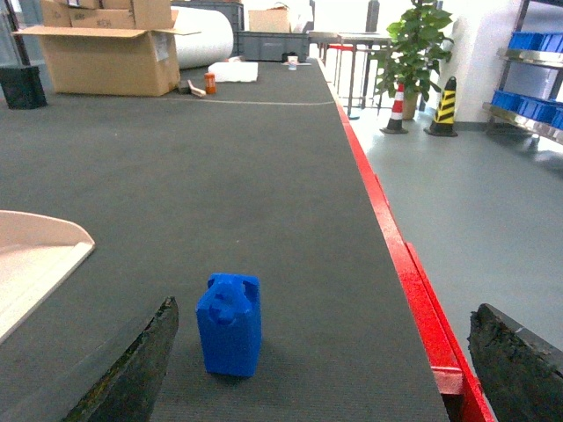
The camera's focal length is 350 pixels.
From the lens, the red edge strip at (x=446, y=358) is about 338 mm away.
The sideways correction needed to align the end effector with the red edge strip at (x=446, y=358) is 143 mm right.
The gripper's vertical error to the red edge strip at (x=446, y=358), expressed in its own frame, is 216 mm down.
